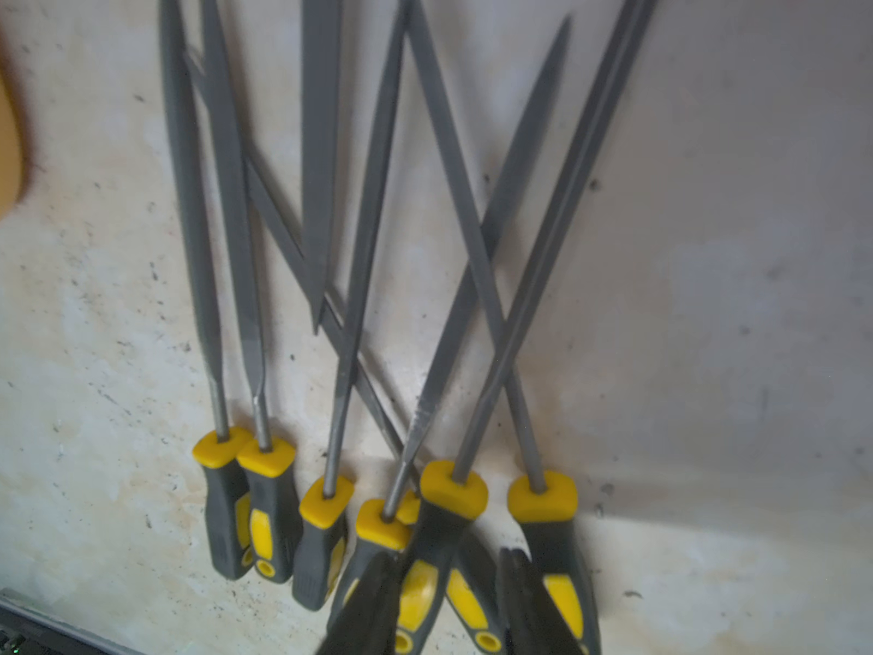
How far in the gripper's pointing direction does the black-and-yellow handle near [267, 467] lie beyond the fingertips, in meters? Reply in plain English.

The along-axis distance from the fingertips to the black-and-yellow handle near [267, 467] works out to 0.027m.

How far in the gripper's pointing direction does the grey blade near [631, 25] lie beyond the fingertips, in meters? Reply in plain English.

The along-axis distance from the fingertips to the grey blade near [631, 25] works out to 0.010m.

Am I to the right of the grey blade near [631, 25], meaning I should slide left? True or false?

False

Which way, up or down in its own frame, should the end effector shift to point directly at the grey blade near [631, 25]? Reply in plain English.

To aim directly at the grey blade near [631, 25], the end effector must shift, in its own frame, up.

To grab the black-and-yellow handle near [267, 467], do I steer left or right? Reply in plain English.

To reach the black-and-yellow handle near [267, 467], the hand has to go left.

